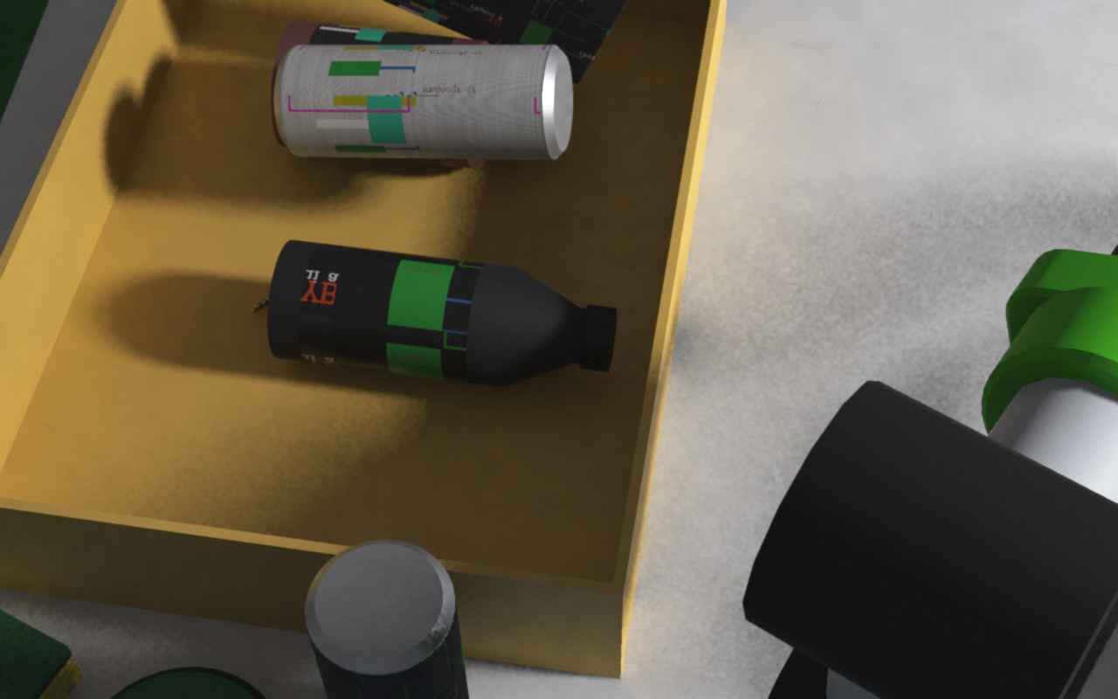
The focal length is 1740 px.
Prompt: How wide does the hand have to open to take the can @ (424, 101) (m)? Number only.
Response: 0.052

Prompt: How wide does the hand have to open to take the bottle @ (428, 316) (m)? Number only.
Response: 0.055

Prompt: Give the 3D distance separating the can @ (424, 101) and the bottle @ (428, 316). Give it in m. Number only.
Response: 0.100

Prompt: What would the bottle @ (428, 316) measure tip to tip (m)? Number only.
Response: 0.158

